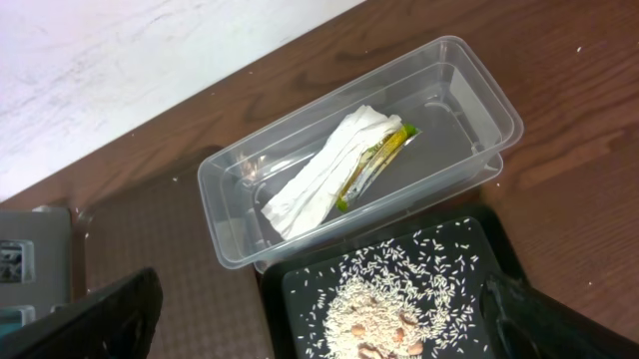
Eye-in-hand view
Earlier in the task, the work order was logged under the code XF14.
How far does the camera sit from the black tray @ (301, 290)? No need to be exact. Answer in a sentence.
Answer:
The range from the camera to the black tray @ (301, 290) is 16 inches.
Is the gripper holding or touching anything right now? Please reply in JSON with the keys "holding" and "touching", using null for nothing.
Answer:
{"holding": null, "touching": null}
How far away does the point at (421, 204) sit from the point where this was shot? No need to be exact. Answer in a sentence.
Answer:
The depth at the point at (421, 204) is 15 inches.
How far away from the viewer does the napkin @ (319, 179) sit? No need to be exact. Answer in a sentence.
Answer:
The depth of the napkin @ (319, 179) is 16 inches.
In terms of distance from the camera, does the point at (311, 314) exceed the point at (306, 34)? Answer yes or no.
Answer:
No.
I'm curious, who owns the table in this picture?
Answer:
Can't tell from the photo.
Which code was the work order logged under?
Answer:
The work order was logged under the code XF14.
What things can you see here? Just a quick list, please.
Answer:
Clear plastic bin, white cloth or tissue, yellow-green packet, black tray with pale bits, wooden table, gripper fingers.
